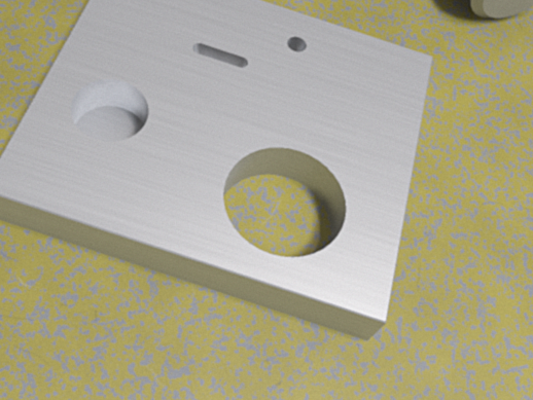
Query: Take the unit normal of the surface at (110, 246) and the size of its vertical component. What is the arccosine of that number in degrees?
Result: 90
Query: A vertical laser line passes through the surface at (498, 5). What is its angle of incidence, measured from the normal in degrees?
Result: 90
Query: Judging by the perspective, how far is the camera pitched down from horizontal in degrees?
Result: 59
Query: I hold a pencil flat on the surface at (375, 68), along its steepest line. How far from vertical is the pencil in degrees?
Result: 90
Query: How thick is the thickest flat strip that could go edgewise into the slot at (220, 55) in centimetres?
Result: 0.6
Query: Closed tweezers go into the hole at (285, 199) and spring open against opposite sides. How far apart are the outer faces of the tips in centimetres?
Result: 4.6
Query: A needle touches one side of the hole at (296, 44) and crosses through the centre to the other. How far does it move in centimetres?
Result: 0.8
